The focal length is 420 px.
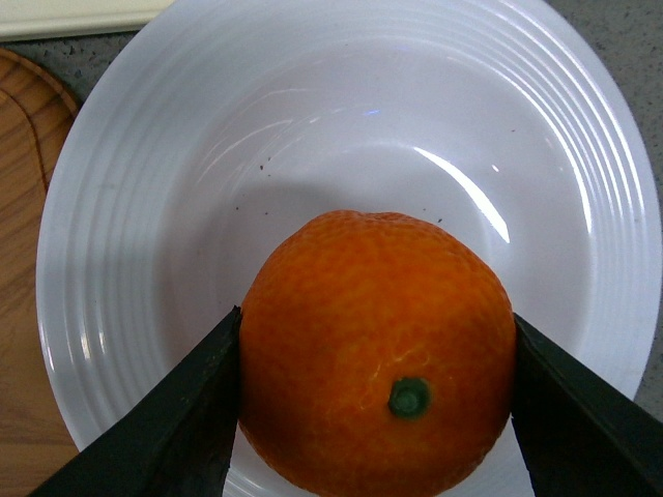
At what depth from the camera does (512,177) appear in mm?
162

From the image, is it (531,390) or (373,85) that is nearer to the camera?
(531,390)

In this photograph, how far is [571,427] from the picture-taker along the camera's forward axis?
0.236 ft

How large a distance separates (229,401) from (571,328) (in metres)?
0.14

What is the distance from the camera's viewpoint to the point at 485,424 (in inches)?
3.20

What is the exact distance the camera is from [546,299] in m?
0.17

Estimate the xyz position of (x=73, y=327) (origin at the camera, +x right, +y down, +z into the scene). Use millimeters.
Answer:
(-69, 20, 110)

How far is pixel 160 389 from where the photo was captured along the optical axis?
7.2 cm

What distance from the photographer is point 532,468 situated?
3.32 inches

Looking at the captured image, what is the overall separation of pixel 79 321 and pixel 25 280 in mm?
29

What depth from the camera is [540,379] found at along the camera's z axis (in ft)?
0.26

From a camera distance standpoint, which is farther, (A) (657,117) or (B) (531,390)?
(A) (657,117)

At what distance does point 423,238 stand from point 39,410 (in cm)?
12.5

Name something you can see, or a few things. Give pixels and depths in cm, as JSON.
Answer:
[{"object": "orange", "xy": [378, 351], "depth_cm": 7.6}, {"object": "ribbed plate", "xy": [136, 155], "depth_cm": 11.5}]

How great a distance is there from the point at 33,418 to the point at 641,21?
1.008 ft

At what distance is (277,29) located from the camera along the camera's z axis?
12.5 centimetres

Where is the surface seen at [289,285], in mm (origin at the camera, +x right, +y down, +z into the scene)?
(-8, 6, 85)

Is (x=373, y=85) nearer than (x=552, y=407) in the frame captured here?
No
